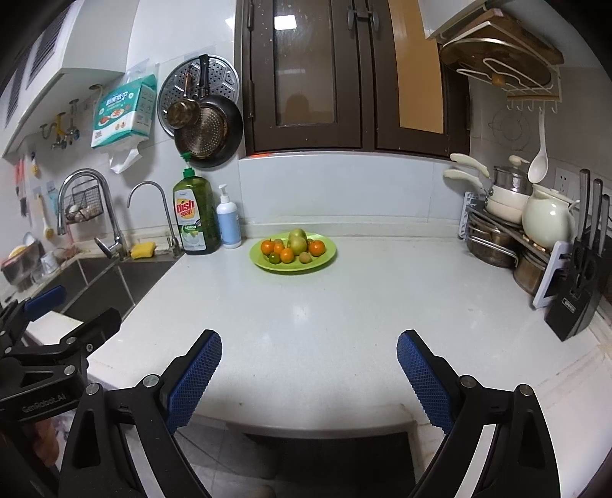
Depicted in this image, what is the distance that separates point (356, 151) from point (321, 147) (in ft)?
0.363

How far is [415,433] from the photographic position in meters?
0.206

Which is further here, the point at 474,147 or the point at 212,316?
the point at 474,147

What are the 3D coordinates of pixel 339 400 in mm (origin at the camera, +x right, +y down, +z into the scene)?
(39, 173, 259)

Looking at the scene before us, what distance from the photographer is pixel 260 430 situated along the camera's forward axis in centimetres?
23.0

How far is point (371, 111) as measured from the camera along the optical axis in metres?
0.596

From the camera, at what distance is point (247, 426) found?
0.230m

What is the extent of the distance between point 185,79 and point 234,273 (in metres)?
0.609

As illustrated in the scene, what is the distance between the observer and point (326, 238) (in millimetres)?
655

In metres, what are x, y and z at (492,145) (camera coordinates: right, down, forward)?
(0.590, -0.379, 0.517)

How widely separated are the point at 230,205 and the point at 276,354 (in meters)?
0.443

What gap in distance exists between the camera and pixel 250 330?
37.7 cm

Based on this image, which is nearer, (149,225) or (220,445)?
(220,445)

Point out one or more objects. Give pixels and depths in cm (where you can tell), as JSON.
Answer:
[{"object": "small green citrus", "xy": [274, 258], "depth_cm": 55.8}, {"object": "pot rack", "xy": [521, 238]}, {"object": "brown kiwi", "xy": [305, 258], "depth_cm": 55.4}]

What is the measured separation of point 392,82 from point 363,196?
1.298ft

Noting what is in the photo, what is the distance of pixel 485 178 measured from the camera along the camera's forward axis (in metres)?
0.543

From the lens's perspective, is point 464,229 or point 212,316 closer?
point 212,316

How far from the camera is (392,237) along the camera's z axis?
27.64 inches
